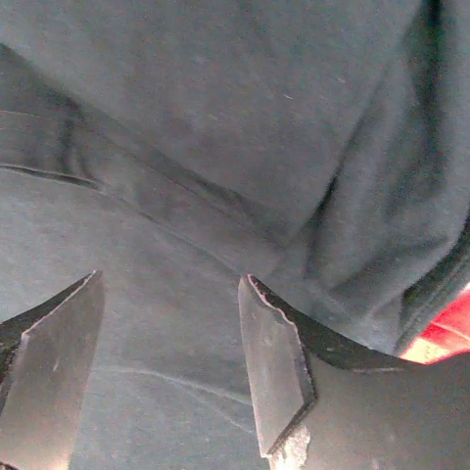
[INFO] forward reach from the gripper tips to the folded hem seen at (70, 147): 2.2 in
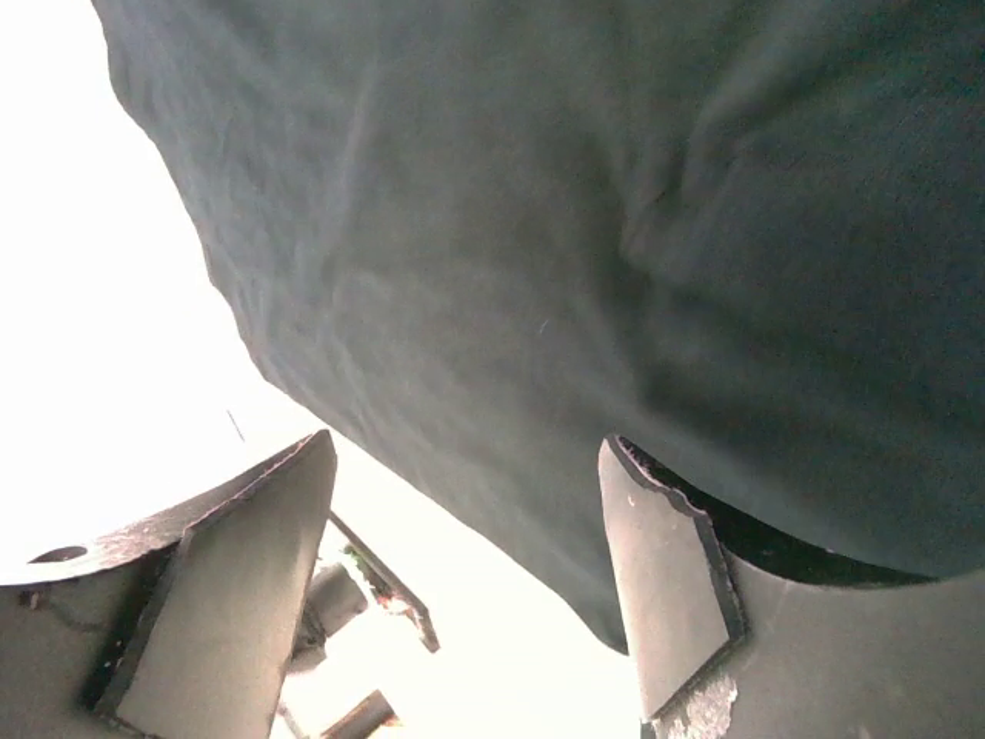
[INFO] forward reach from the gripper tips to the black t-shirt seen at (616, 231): 1.2 in
